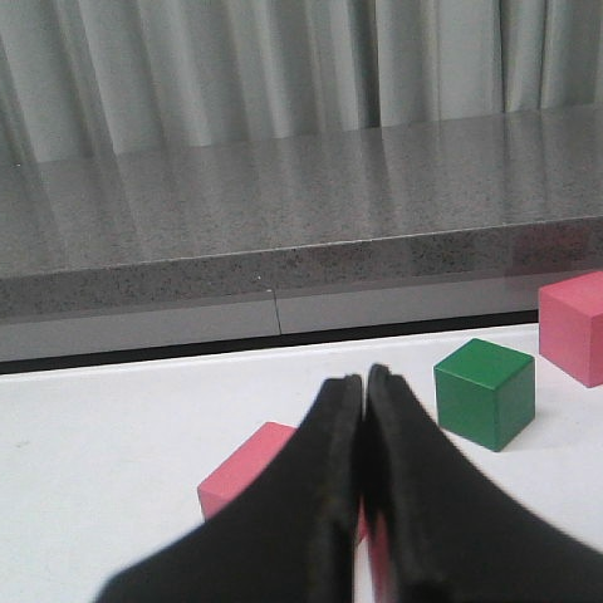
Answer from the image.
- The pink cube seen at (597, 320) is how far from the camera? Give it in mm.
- The pink cube seen at (597, 320) sits about 438 millimetres away.
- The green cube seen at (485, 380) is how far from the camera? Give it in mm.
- The green cube seen at (485, 380) sits about 394 millimetres away.
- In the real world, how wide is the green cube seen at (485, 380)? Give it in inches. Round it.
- It measures about 3 inches.
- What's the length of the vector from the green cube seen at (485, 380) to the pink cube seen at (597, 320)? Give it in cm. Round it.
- My estimate is 10 centimetres.
